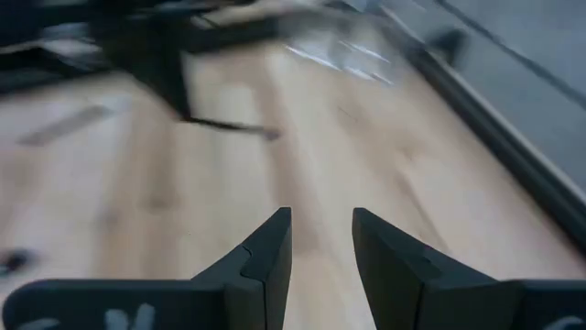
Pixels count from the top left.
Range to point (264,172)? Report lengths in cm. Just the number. 31.4
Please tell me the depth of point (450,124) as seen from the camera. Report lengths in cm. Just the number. 33.3
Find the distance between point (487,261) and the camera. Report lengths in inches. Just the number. 9.2
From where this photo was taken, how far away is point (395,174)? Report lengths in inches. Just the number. 11.7
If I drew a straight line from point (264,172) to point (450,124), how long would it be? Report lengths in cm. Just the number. 21.5
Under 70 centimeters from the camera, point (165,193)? Yes.
